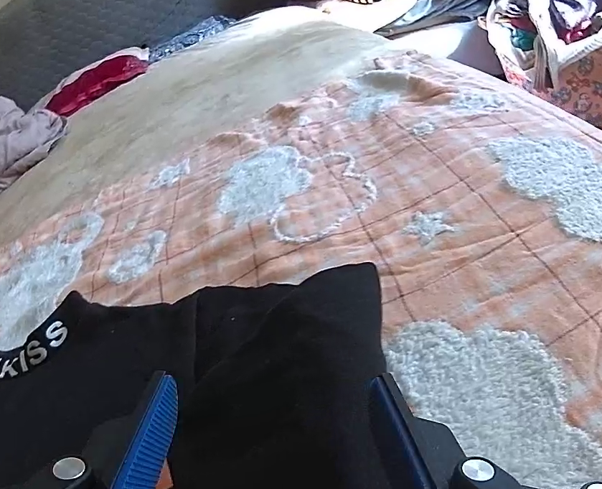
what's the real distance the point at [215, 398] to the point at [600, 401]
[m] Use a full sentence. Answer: The distance of the point at [215, 398] from the point at [600, 401] is about 0.181 m.
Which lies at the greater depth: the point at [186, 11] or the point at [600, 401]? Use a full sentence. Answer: Between the point at [186, 11] and the point at [600, 401], the object deeper in the scene is the point at [186, 11].
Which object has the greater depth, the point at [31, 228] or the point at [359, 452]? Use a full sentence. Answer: Looking at the point at [31, 228] and the point at [359, 452], the one further back is the point at [31, 228].
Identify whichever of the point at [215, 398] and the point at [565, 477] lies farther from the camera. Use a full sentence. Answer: When the point at [215, 398] and the point at [565, 477] are compared by camera distance, the farther is the point at [215, 398].
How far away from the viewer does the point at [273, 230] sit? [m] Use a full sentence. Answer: In this image, the depth of the point at [273, 230] is roughly 0.336 m.
